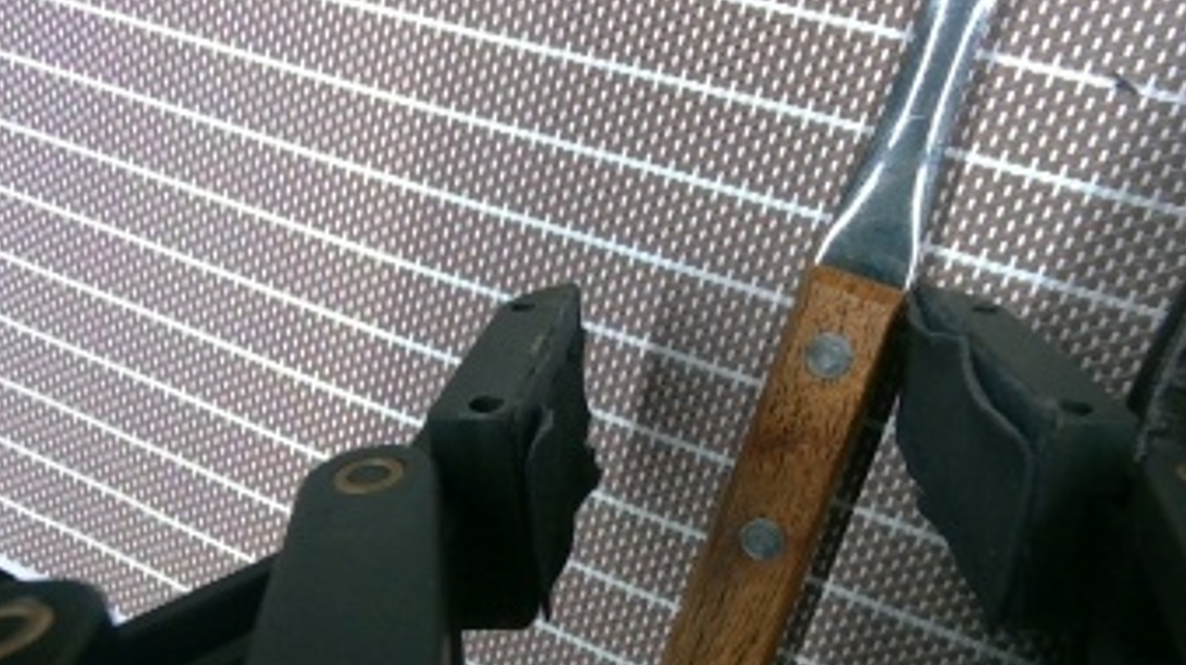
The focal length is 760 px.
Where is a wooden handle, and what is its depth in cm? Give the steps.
Pixel: (739, 596)
Edges: (713, 525), (808, 562)
Apparent span = sqrt((808 - 713)^2 + (562 - 525)^2) = 102 px
Real span: about 1.4 cm
Depth = focal length * real span / apparent span = 760 * 1.4 / 102 = 10.4 cm
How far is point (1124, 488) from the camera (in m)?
0.069
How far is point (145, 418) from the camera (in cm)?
15.0
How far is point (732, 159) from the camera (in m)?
0.110
